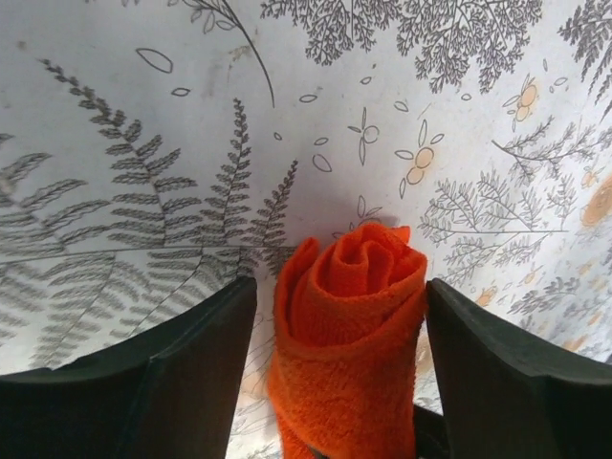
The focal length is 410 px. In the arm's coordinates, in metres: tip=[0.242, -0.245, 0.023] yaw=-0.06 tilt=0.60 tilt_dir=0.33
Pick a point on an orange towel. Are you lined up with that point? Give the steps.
Orange towel: pixel (349, 292)
Spot straight below the gripper: (339, 287)
Error right in the picture ≈ -0.003 m
Error up in the picture ≈ 0.009 m
Picture right, in the arm's axes = (cos(yaw), sin(yaw)) = (cos(-0.06), sin(-0.06)) = (0.998, -0.060)
Picture up, in the arm's axes = (-sin(yaw), cos(yaw)) = (0.060, 0.998)
Move = error right * picture right + error up * picture up = -0.003 * (0.998, -0.060) + 0.009 * (0.060, 0.998) = (-0.002, 0.009) m
New position = tip + move = (0.242, -0.245) + (-0.002, 0.009) = (0.240, -0.236) m
Distance to move = sqrt((-0.002)^2 + 0.009^2) = 0.009 m
Lined up (within 0.02 m)? 0.009 < 0.02, so yes
